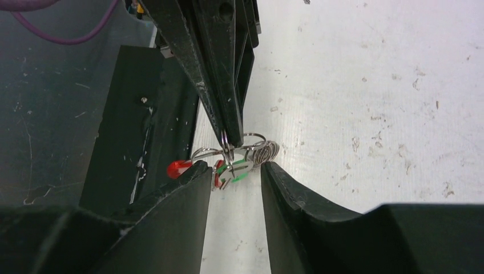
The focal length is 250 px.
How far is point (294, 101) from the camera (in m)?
0.361
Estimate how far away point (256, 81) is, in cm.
36.9
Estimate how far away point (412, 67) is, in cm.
37.4
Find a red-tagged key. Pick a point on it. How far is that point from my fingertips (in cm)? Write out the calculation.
Where the fingertips would meet: pixel (235, 167), depth ≈ 14.9 cm
Red-tagged key: pixel (175, 165), depth ≈ 18.3 cm
Forward = object depth − fingertip depth = 18.3 − 14.9 = 3.4 cm
Right of the fingertips ≈ -4.5 cm
Down from the fingertips ≈ 0.3 cm
Total distance = √(forward² + right² + down²) = √(3.4² + (-4.5)² + 0.3²) = 5.6 cm
